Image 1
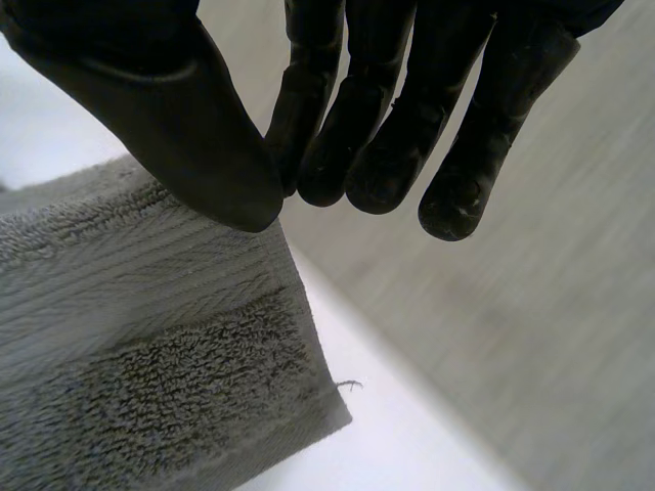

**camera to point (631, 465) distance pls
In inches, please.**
Approx. 20.2 in.

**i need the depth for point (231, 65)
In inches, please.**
Approx. 27.4 in.

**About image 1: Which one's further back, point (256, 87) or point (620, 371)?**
Point (256, 87).

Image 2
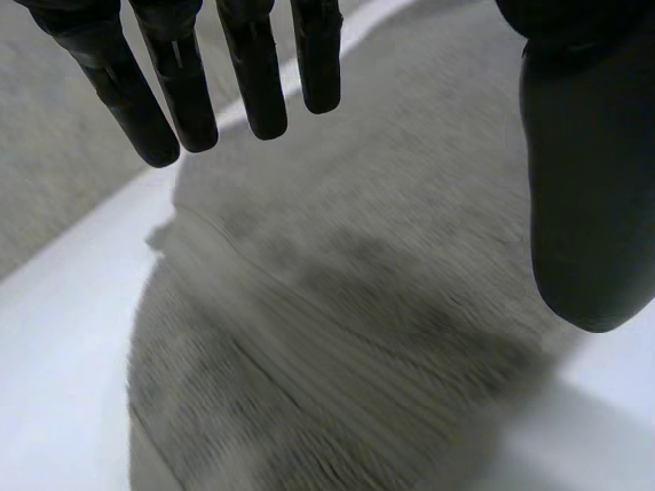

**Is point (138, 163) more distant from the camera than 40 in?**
Nope.

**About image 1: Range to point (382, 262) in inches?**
Approx. 24.6 in.

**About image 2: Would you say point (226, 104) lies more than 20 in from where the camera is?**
Yep.

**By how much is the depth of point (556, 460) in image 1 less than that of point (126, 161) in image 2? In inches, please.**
4.2 in.

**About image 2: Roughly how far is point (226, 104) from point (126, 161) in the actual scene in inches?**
Approx. 7.0 in.

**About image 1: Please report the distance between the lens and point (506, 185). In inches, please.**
Approx. 20.8 in.

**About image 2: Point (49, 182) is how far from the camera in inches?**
Approx. 24.3 in.

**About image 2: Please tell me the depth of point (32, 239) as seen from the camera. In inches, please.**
Approx. 24.5 in.

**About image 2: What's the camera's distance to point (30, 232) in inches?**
Approx. 24.3 in.

